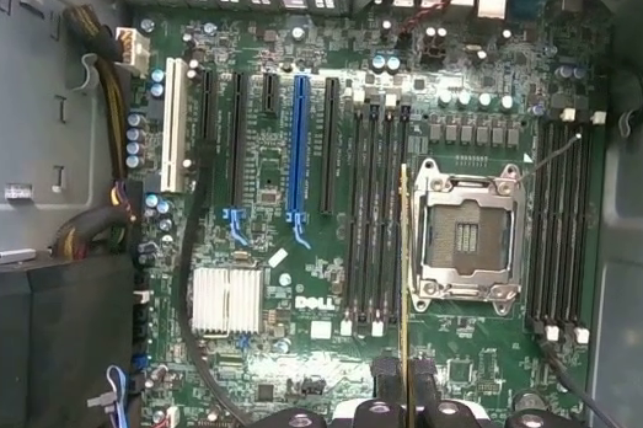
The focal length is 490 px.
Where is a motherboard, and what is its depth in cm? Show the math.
Location: (331, 114)
Edges: (144, 219), (596, 212)
Apparent span = √((596 − 144)² + (219 − 212)²) = 452 px
Physical span ≈ 30.7 cm
Depth = focal length × physical span / apparent span = 490 × 30.7 / 452 = 33.3 cm
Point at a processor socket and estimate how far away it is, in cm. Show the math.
Location: (467, 218)
Edges: (465, 300), (469, 176)
Apparent span = √((469 − 465)² + (300 − 176)²) = 124 px
Physical span ≈ 8.3 cm
Depth = focal length × physical span / apparent span = 490 × 8.3 / 124 = 32.8 cm
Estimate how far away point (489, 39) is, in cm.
32.5
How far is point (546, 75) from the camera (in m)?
0.327
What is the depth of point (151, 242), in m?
0.326
